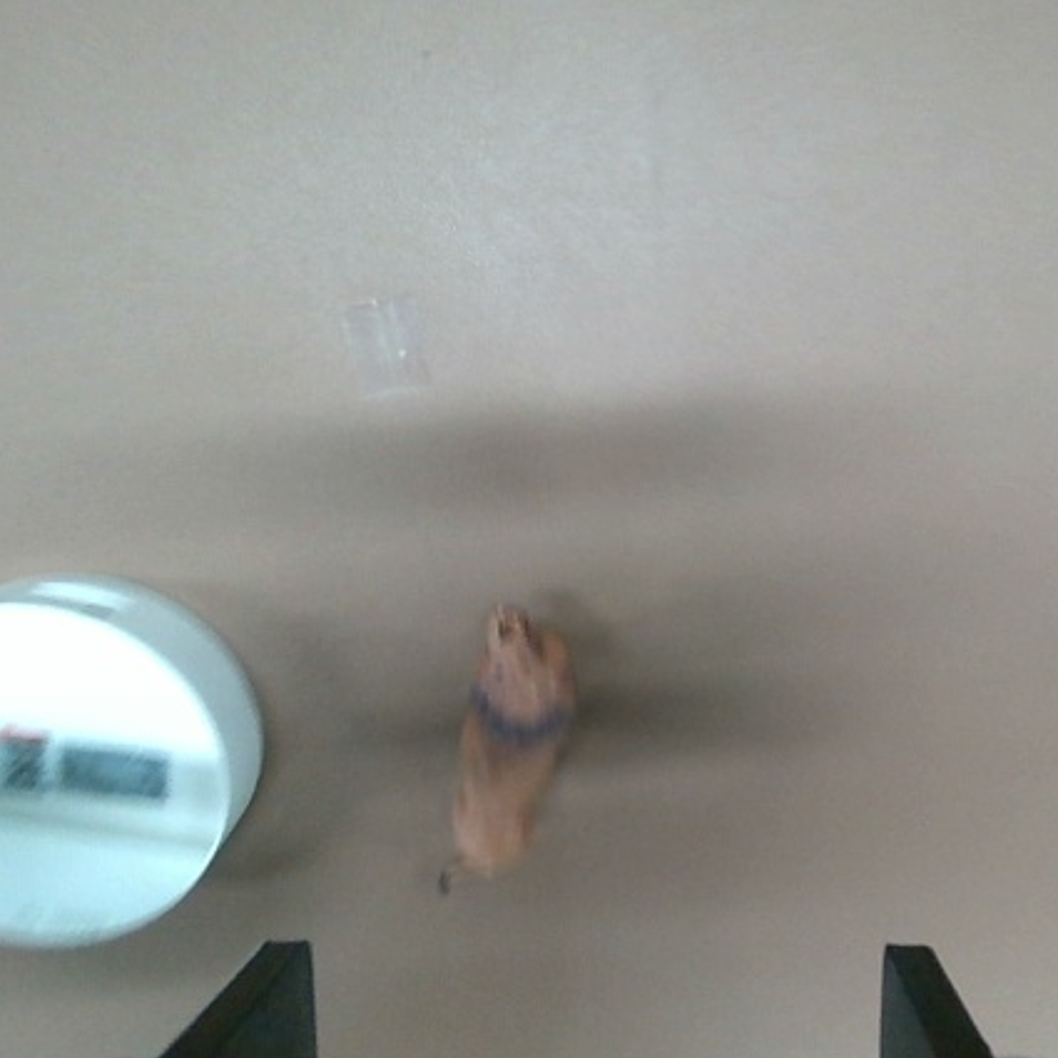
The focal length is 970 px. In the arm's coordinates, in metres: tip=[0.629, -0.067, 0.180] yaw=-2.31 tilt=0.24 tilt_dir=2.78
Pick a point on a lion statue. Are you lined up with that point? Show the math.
Lion statue: at (511, 745)
Spot straight below the gripper: (584, 617)
Gap right in the picture ≈ -0.023 m
Gap up in the picture ≈ -0.017 m
Picture right, in the arm's axes = (cos(yaw), sin(yaw)) = (cos(-2.31), sin(-2.31)) = (-0.674, -0.739)
Picture up, in the arm's axes = (-sin(yaw), cos(yaw)) = (0.739, -0.674)
Move = gap right · picture right + gap up · picture up = -0.023 · (-0.674, -0.739) + (-0.017) · (0.739, -0.674) = (0.003, 0.028) m
Goal = tip + move = (0.629, -0.067) + (0.003, 0.028) = (0.632, -0.039) m
Distance to move = √(0.003² + 0.028²) = 0.028 m
Lined up (within 0.02 m)? 0.028 ≥ 0.02, so no
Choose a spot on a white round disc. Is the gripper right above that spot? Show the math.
White round disc: at (56, 760)
Spot straight below the gripper: (584, 617)
Gap right in the picture ≈ -0.171 m
Gap up in the picture ≈ -0.029 m
Picture right, in the arm's axes = (cos(yaw), sin(yaw)) = (cos(-2.31), sin(-2.31)) = (-0.674, -0.739)
Picture up, in the arm's axes = (-sin(yaw), cos(yaw)) = (0.739, -0.674)
Move = gap right · picture right + gap up · picture up = -0.171 · (-0.674, -0.739) + (-0.029) · (0.739, -0.674) = (0.094, 0.146) m
Goal = tip + move = (0.629, -0.067) + (0.094, 0.146) = (0.723, 0.079) m
Distance to move = √(0.094² + 0.146²) = 0.174 m
Lined up (within 0.02 m)? 0.174 ≥ 0.02, so no
